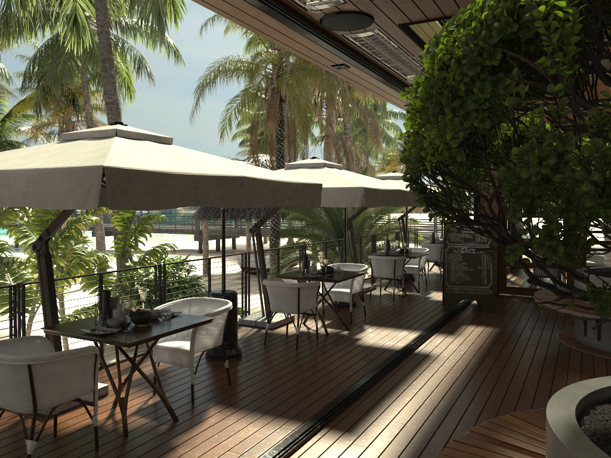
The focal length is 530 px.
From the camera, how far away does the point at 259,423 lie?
408 centimetres

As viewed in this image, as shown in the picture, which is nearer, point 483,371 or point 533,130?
point 533,130

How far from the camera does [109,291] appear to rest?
13.8 ft

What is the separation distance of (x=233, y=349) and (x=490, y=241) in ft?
15.6

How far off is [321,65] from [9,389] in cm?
356

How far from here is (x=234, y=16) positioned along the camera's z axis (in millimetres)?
3657

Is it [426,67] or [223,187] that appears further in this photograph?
[223,187]

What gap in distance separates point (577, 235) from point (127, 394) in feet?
12.0

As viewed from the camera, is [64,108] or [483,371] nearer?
[483,371]

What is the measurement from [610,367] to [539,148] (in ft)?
17.6

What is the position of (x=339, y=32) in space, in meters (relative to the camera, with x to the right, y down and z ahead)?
(0.26, -1.40, 3.97)

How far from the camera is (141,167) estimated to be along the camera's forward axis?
2785mm

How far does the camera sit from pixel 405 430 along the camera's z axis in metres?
3.95

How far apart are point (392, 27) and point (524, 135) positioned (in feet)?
4.94

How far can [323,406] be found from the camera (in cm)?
442

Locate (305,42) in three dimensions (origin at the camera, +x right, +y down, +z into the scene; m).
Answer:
(0.00, -1.40, 4.21)

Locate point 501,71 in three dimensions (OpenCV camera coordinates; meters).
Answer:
(0.48, -0.36, 1.30)

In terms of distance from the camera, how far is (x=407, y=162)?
183cm

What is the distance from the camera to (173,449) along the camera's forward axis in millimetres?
3629

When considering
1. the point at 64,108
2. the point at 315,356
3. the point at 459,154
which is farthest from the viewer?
the point at 64,108

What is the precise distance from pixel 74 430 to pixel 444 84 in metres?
3.78

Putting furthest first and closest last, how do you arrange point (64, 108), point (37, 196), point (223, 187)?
point (64, 108) > point (223, 187) > point (37, 196)

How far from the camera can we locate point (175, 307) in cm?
499
